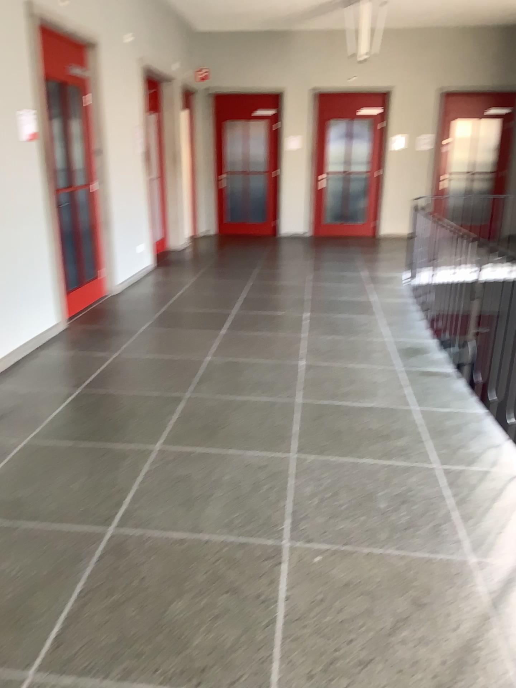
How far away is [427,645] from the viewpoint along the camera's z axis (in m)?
1.76

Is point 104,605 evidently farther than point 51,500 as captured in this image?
No

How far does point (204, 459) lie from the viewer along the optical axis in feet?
9.24

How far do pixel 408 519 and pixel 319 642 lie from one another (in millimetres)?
779

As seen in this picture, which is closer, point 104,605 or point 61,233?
point 104,605

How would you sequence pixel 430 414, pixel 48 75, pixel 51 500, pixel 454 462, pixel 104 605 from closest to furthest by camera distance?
pixel 104 605 < pixel 51 500 < pixel 454 462 < pixel 430 414 < pixel 48 75

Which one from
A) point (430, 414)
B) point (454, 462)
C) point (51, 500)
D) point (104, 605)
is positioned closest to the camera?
point (104, 605)

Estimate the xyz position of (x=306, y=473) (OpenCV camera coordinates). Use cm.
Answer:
(22, 62, 271)

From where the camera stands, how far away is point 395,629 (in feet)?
5.97

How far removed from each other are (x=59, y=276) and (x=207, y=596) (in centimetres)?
355

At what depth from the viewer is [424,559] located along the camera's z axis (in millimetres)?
2148

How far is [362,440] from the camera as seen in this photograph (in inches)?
120

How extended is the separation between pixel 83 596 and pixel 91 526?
392mm

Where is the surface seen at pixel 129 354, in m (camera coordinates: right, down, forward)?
(-0.96, 0.09, 4.24)

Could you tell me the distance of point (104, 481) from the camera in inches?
103

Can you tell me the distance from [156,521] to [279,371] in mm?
1827

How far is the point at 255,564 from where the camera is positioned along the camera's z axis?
6.89 feet

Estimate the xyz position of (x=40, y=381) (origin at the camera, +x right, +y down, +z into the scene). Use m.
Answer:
(-1.43, 0.26, 3.74)

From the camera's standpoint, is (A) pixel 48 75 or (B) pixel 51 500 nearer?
(B) pixel 51 500

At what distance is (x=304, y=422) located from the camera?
3.25 meters

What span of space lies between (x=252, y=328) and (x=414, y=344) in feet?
4.37

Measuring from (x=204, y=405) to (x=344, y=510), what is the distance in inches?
49.5

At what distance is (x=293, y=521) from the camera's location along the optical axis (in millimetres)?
2352
